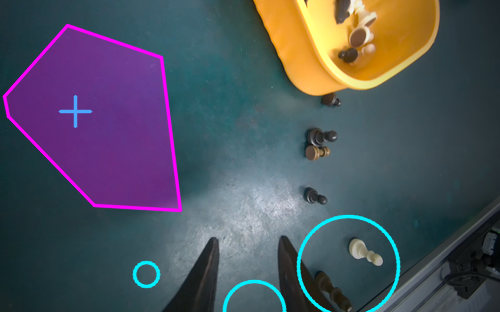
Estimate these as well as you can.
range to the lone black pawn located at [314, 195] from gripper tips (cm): 12.1
